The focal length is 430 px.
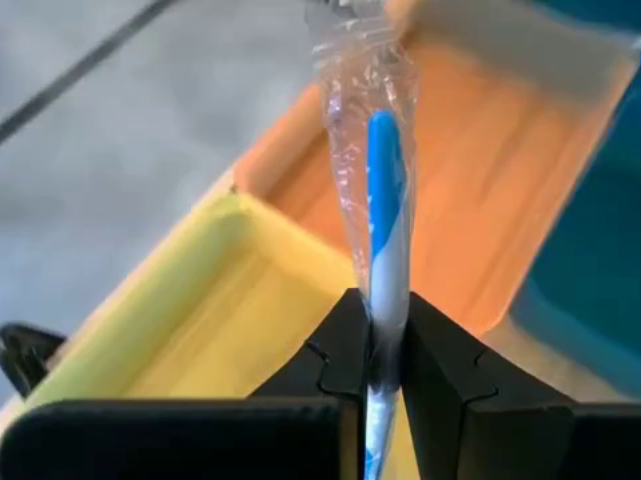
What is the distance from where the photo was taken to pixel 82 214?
1.352 m

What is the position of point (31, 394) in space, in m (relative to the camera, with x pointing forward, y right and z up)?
(0.246, -0.161, -0.086)

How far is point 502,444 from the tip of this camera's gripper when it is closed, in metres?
0.062

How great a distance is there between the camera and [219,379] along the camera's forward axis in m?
0.290

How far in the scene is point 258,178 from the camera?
1.060ft

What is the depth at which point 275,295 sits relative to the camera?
1.010 ft

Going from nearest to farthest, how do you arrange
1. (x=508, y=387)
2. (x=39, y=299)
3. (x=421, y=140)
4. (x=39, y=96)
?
(x=508, y=387) → (x=421, y=140) → (x=39, y=299) → (x=39, y=96)

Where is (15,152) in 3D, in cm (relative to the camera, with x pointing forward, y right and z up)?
(146.7, -100.2, 28.8)

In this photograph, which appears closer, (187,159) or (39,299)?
(39,299)

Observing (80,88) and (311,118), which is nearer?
(311,118)

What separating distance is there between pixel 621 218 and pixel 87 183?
1460 millimetres

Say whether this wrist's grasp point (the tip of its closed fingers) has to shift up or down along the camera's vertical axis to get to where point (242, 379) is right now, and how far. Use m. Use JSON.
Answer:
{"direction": "down", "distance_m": 0.073}

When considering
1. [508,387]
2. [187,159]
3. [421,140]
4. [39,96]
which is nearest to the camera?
[508,387]

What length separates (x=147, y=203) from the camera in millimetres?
1360

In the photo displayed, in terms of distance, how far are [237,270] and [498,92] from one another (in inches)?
10.79

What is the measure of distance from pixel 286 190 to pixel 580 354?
0.237 m

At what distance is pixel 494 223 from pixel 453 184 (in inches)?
1.77

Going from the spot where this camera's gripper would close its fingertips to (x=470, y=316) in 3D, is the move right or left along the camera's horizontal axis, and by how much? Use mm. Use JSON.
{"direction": "right", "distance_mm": 88}

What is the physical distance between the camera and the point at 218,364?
0.294m

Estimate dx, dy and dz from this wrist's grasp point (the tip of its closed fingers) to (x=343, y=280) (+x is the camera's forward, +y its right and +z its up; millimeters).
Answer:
(170, -1, -6)

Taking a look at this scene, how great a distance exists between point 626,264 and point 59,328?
131.1 centimetres

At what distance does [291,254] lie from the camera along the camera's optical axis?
296 millimetres

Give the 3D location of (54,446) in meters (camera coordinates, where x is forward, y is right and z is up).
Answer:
(0.036, -0.022, -0.017)

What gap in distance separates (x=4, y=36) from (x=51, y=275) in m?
1.090

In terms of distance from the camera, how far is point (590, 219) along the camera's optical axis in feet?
1.048

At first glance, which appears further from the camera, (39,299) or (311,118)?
(39,299)

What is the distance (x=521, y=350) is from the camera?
0.937 ft
